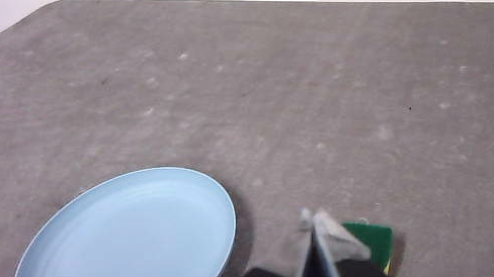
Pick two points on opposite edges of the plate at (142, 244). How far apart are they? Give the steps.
True size ~ 20.1 cm
Edges: (18, 266), (235, 227)
Apparent size = sqrt((235 - 18)**2 + (266 - 227)**2) = 220 px
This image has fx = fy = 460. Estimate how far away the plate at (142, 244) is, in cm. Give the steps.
Distance from the camera = focal length * true size / apparent size = 460 * 20.1 / 220 = 42.0 cm
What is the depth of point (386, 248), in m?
0.377
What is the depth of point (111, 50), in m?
0.766
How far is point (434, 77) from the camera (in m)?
0.597
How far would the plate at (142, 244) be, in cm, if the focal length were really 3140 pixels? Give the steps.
Distance from the camera = focal length * true size / apparent size = 3140 * 20.1 / 220 = 286.9 cm
